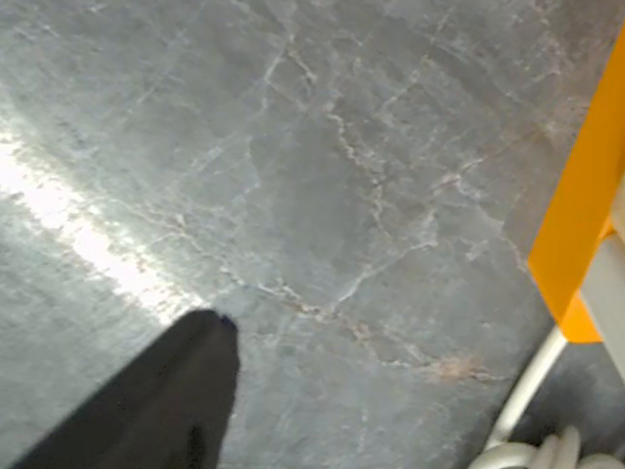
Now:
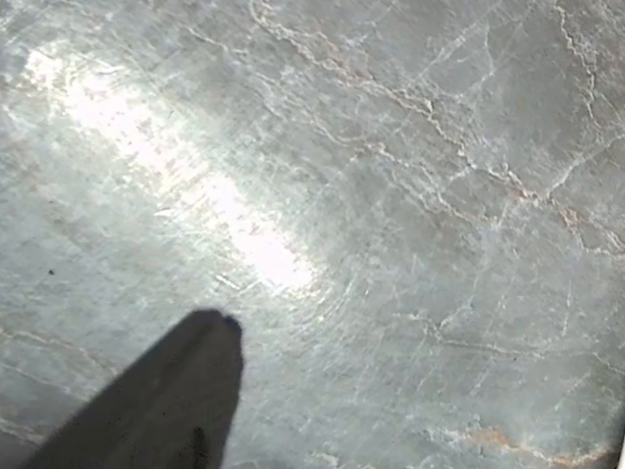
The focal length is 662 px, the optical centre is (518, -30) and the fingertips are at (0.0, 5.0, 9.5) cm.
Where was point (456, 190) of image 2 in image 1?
[220, 308]
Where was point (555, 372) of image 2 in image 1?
out of view
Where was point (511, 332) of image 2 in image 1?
[297, 452]
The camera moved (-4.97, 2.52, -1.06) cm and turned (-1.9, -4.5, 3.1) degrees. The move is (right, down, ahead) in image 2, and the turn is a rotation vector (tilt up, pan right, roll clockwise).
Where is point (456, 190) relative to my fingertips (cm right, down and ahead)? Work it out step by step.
Same point in image 1: (220, 308)
Lens distortion: small
With the camera's turn undone = (220, 308) rotated by (1.9, 4.5, -3.1) degrees = (302, 285)
Shift in x = 302 - 456 = -154 px
Pixels from centre = 302 - 518 = -216 px
Depth = (focal length * move right - pixels from centre * move ahead) / shift = (662 * (-4.97) - (-216) * (-1.06)) / (-154) = (-3290.14 - 228.96) / (-154) = -3519.1 / (-154) = 22.9 cm
Right of the camera ~ -2.2 cm
Down from the camera ~ 7.2 cm
Offset = (right, down, depth) - fingertips = (-2.2, 7.2, 22.9) - (0.0, 5.0, 9.5) = (-2.2, 2.2, 13.4) cm
Between the fingers? no
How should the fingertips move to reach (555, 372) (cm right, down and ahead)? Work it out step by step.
Same point in image 1: out of view, so can't triangulate
Estimated depth ~ 27.9 cm
Right of the camera ~ 1.6 cm
Down from the camera ~ 15.9 cm
Offset = (right, down, depth) - fingertips = (1.6, 15.9, 27.9) - (0.0, 5.0, 9.5) = (1.6, 10.9, 18.4) cm
Between the fingers? no
